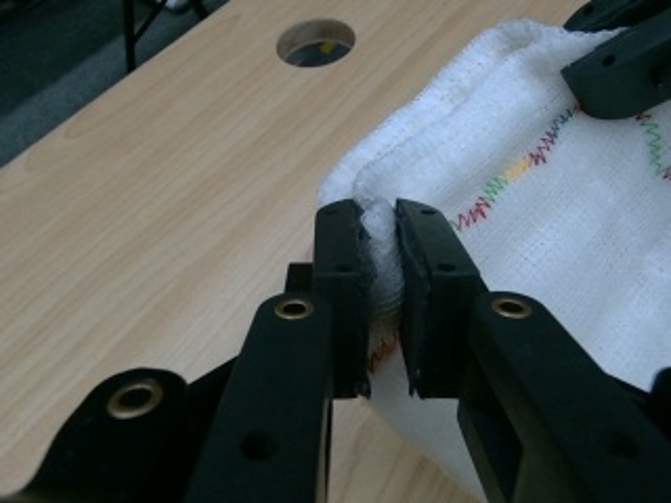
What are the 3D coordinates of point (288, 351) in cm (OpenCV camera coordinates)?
(-0.7, 1.4, 6.4)

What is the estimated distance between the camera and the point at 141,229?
22.3cm

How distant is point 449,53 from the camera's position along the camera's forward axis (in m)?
0.264

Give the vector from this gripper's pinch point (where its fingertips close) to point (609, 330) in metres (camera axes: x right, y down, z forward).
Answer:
(0.065, 0.025, 0.010)

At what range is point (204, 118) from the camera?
0.259m

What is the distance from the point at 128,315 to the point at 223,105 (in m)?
0.131

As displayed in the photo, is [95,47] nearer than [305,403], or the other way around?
[305,403]

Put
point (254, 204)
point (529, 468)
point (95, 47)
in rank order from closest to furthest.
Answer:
point (529, 468) < point (254, 204) < point (95, 47)

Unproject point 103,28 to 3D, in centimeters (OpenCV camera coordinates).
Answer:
(-78.3, -75.6, 154.3)

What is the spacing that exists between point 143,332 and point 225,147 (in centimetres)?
10.6

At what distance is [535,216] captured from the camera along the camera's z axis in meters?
0.124

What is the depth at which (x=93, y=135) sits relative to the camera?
263 millimetres

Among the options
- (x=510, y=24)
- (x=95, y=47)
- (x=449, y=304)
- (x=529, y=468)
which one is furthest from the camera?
(x=95, y=47)

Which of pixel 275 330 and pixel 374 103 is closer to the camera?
pixel 275 330

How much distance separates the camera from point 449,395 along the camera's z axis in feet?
0.281

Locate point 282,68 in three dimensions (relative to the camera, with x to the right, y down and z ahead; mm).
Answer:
(-32, -111, 275)

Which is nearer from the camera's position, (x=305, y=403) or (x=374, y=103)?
(x=305, y=403)

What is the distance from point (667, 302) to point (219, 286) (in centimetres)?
16.4

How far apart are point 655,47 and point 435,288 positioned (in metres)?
0.089

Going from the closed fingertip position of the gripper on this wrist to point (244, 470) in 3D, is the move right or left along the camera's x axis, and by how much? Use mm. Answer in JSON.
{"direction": "left", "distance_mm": 16}

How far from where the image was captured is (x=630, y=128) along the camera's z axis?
0.134m

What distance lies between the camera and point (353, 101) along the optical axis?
252 millimetres

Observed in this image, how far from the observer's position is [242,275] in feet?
0.663

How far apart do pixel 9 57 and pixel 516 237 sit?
191.3 cm

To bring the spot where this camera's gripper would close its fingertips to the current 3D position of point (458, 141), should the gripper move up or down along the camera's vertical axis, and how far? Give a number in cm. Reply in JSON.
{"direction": "up", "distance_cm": 2.5}

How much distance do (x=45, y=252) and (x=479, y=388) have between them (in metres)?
0.222

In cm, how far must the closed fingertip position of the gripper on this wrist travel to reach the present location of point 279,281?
9.7
